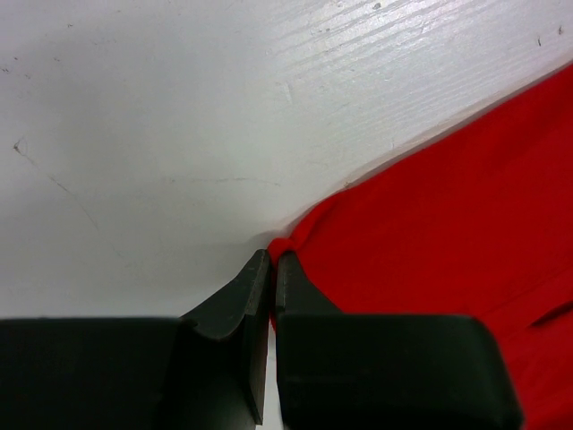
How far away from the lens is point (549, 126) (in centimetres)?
13.9

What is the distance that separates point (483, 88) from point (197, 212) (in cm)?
12.2

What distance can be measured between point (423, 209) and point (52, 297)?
166 mm

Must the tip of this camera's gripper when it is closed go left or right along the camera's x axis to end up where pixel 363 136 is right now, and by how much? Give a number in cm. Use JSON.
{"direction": "right", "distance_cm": 3.5}

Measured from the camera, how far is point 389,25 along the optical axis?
0.12 m

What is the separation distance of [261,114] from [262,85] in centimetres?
1.0

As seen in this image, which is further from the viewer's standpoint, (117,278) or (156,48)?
(117,278)

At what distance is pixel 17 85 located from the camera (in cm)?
11.7

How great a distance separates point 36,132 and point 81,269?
5.8 centimetres

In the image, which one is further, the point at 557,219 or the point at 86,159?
the point at 557,219

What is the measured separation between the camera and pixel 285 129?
0.13 metres

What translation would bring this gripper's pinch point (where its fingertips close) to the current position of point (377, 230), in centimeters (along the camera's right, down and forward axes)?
(4.4, -1.2, 0.1)

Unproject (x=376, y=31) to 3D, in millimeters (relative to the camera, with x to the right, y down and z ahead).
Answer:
(31, -66, 121)

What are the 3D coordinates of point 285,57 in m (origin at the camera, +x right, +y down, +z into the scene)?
(-0.001, -0.057, 0.122)

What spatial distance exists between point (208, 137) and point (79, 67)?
1.88 inches

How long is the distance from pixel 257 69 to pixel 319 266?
84 mm

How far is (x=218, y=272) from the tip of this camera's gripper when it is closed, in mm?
27

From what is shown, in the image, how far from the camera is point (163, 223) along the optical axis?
143mm

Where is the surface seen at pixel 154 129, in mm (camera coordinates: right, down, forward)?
(-49, -33, 128)

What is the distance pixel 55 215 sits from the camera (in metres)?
0.14

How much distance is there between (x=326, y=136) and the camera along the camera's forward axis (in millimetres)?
135

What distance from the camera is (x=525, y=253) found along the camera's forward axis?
0.16 metres

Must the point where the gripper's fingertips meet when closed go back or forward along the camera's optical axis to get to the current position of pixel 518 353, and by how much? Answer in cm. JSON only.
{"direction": "forward", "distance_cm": 3.6}

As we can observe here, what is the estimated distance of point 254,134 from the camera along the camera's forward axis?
13.2cm
